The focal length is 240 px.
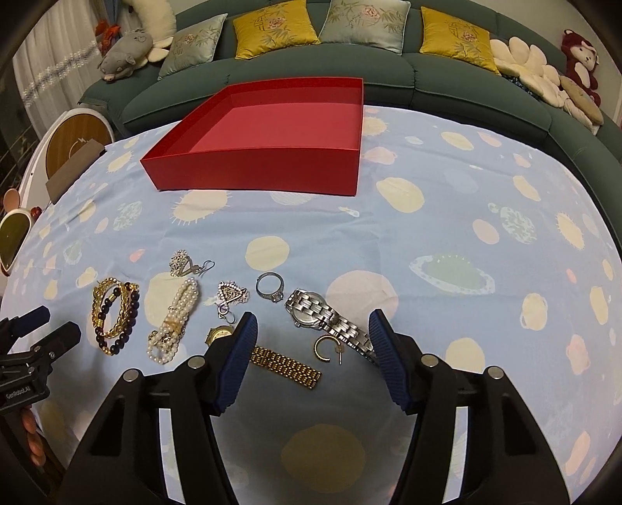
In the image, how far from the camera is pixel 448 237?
6.96 inches

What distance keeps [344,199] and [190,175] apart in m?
0.16

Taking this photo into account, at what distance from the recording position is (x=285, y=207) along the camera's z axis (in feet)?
0.68

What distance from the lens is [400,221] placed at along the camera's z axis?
189 millimetres

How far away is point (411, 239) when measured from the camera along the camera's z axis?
0.18 metres

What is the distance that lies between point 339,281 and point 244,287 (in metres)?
0.07

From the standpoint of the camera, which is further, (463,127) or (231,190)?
(463,127)

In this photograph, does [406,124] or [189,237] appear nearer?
[189,237]

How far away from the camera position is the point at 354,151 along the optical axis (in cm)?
17.0

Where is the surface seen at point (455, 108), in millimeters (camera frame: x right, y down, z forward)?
(525, -525, 642)

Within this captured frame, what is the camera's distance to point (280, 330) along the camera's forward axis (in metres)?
0.15

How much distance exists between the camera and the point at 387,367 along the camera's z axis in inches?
3.26

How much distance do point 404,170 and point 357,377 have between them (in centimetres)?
20.3

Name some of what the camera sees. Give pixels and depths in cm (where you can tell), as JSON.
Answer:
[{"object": "green sofa", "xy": [389, 66], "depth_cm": 63.1}, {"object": "silver watch", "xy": [331, 319], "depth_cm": 14.7}, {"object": "empty red box", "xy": [264, 144]}, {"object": "pearl bracelet", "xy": [173, 323]}, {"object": "gold hoop earring", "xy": [327, 348]}, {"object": "ring", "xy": [270, 286]}]

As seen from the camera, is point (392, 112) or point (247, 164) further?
point (392, 112)

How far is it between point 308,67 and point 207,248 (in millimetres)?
820

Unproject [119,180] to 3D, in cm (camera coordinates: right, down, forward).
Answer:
(-31.6, -11.8, 28.7)

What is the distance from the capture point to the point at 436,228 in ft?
0.60
